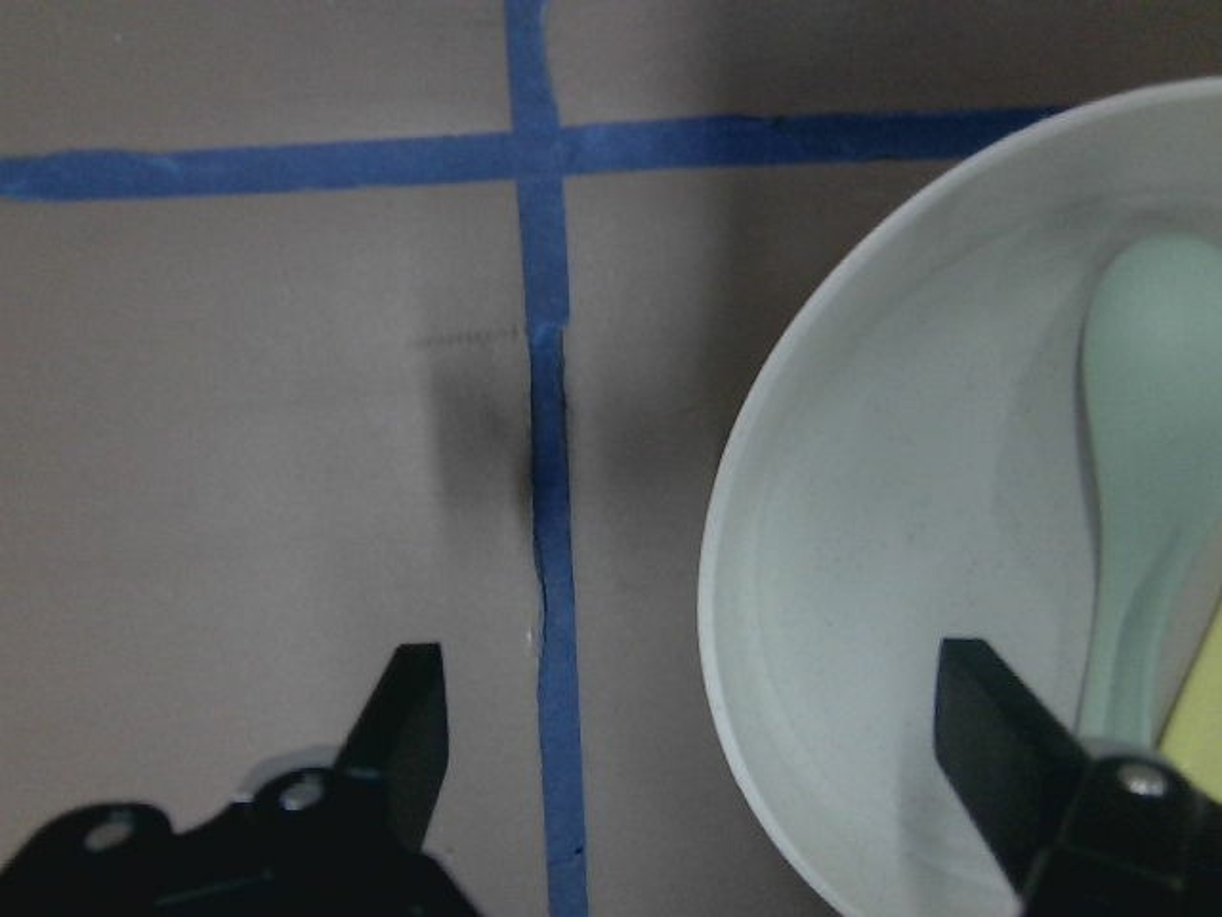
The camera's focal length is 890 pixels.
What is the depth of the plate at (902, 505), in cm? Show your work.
Physical size ≈ 16.9 cm
Edges: (807, 880), (1041, 123)
Apparent size = √((1041 - 807)² + (880 - 123)²) = 792 px
Depth = focal length · physical size / apparent size = 890 · 16.9 / 792 = 19.0 cm
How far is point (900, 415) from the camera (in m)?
0.206
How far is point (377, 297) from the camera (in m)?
0.201
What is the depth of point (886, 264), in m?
0.193
